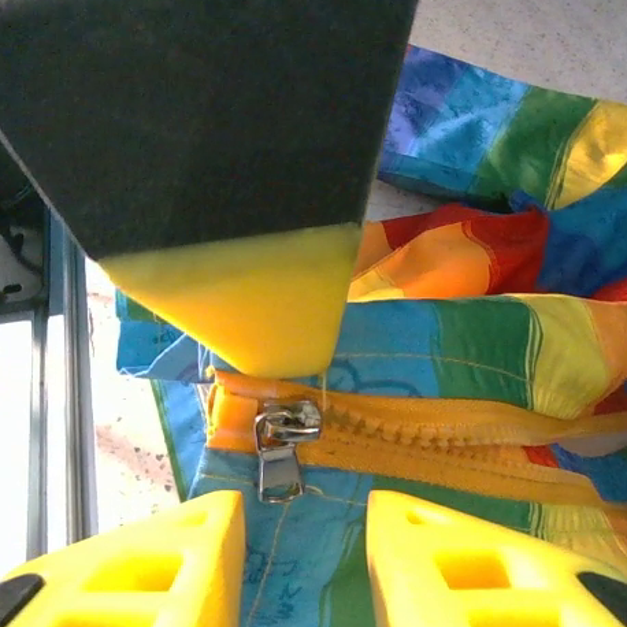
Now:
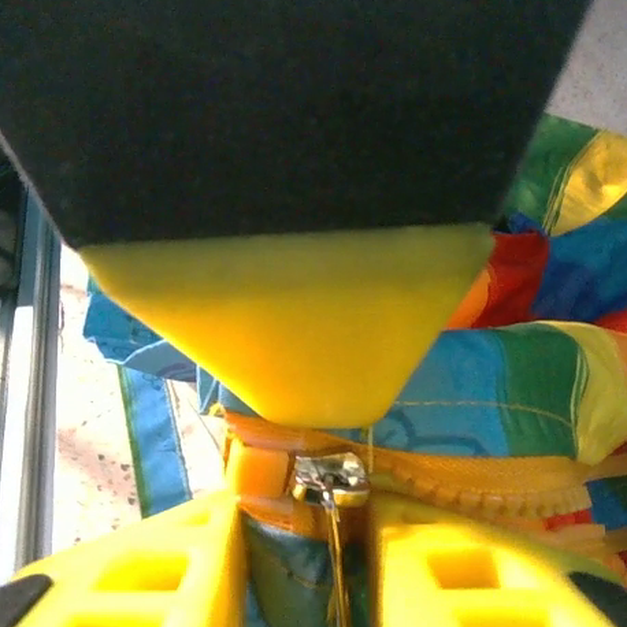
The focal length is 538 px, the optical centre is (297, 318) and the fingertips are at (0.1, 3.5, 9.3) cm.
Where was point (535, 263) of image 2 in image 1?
[536, 239]
